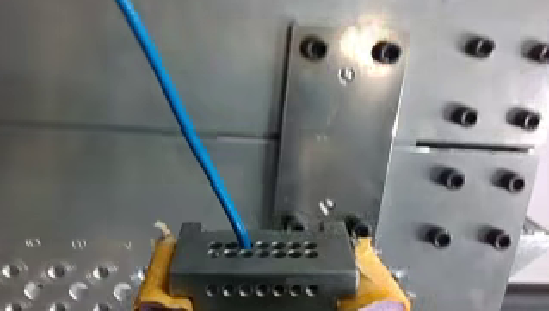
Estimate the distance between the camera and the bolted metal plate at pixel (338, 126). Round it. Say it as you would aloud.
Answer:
Nine inches.
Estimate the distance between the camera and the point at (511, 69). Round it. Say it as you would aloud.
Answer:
Nine inches.
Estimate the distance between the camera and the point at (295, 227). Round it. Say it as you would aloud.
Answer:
Nine inches.
